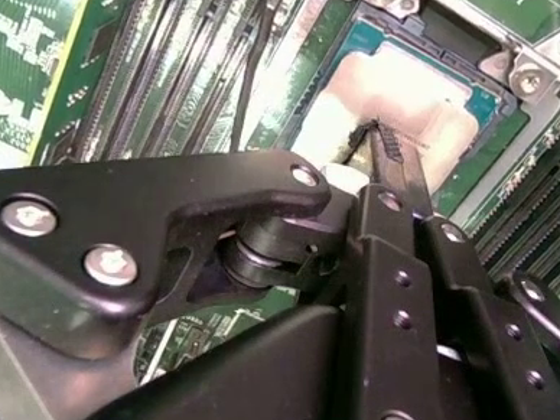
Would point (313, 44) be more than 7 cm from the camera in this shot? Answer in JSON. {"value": true}
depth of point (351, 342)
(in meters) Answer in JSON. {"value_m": 0.080}
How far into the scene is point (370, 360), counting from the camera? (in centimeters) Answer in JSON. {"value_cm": 7.5}
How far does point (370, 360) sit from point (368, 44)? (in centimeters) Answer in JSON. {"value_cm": 9.7}
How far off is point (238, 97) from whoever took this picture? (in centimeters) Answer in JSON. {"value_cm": 16.2}
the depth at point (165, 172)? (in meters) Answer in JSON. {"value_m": 0.100}
